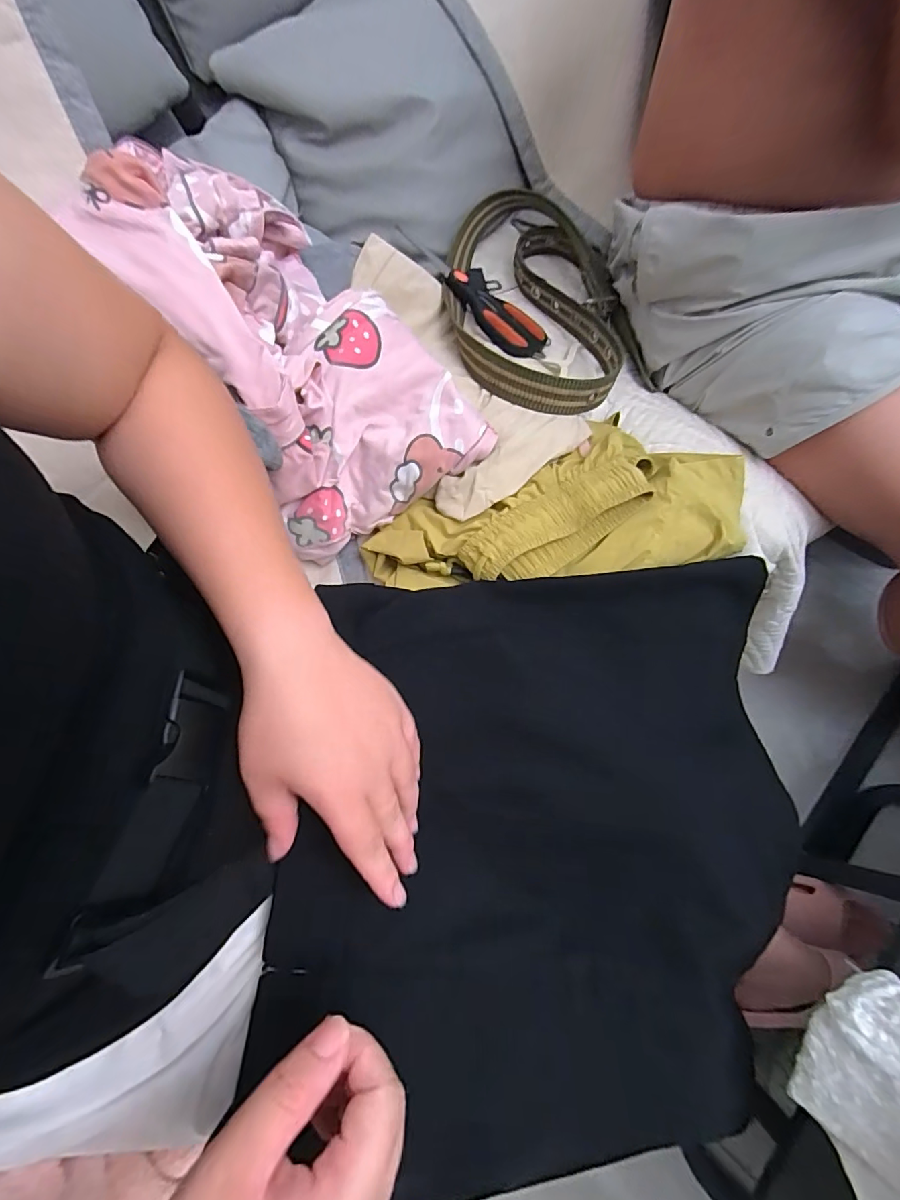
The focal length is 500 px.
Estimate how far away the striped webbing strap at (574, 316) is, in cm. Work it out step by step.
Opposite edges: (493, 193), (582, 414)
True size ~ 26.5 cm
Size in pixels = sqrt((582 - 493)**2 + (414 - 193)**2) = 238 px
Distance from the camera = focal length * true size / size in pixels = 500 * 26.5 / 238 = 55.7 cm
